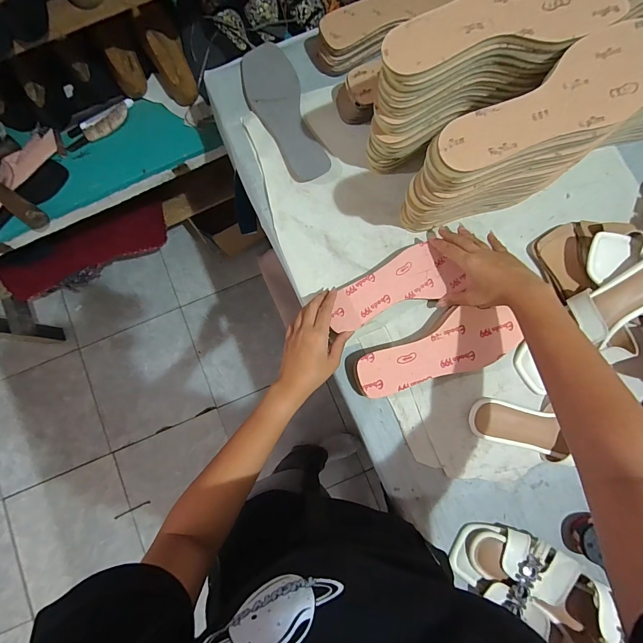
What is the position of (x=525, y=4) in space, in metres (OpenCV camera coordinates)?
(0.193, -0.301, 0.321)

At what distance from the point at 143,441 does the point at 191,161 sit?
970 mm

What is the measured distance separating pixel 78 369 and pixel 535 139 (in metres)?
1.459

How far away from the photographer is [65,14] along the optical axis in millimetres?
505

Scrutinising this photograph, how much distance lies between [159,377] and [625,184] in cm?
133.9

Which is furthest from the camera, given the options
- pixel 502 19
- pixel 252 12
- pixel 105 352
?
pixel 105 352

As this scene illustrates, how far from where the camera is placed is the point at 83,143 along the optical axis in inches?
26.90

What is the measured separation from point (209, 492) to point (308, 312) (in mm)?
229

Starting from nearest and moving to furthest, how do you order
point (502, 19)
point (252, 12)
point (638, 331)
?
1. point (502, 19)
2. point (638, 331)
3. point (252, 12)

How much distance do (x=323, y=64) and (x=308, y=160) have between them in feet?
0.589

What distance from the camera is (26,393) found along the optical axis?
1252 millimetres

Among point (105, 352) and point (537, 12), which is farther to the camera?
point (105, 352)

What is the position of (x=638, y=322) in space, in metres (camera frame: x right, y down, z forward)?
(0.453, 0.002, 0.483)

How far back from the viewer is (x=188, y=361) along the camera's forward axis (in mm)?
1243

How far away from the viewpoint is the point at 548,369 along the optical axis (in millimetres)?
326

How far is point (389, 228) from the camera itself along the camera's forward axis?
50.8 centimetres

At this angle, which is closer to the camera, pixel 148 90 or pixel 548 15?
pixel 548 15

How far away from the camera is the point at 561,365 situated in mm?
313

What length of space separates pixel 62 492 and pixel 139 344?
0.560m

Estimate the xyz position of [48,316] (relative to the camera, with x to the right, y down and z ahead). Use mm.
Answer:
(-1008, -20, 1245)

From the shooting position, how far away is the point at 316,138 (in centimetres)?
51.7

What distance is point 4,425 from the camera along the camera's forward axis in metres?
1.199

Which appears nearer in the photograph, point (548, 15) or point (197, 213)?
point (548, 15)
